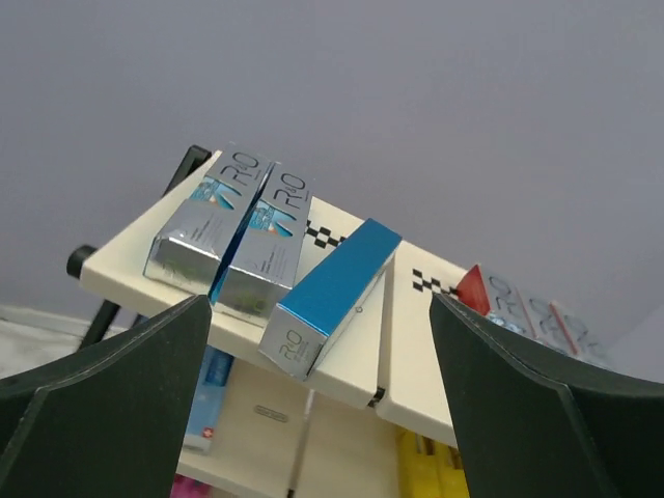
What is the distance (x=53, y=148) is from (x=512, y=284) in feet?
1.953

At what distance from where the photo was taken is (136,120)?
507 mm

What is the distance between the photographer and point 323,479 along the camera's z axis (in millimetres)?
443

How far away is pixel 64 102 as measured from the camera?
0.488m

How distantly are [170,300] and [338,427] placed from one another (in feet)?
1.021

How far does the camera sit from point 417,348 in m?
0.364

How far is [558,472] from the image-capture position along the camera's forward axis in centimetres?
6.5

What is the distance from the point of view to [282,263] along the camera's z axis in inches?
12.15

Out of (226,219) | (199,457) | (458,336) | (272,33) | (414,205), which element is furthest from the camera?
(414,205)

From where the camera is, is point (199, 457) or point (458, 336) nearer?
point (458, 336)

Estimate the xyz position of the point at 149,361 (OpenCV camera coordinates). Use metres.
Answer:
(-0.048, 0.028, 0.104)

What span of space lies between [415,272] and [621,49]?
1.246 ft

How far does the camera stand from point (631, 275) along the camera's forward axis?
2.449ft

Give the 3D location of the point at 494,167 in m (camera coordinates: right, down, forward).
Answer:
(0.231, -0.125, 0.585)

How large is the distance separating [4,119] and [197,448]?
0.461 meters

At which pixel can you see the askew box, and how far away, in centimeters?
[332, 292], 29.2 centimeters

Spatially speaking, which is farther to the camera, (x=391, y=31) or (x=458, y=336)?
(x=391, y=31)

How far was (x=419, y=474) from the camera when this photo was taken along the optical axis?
0.463 m
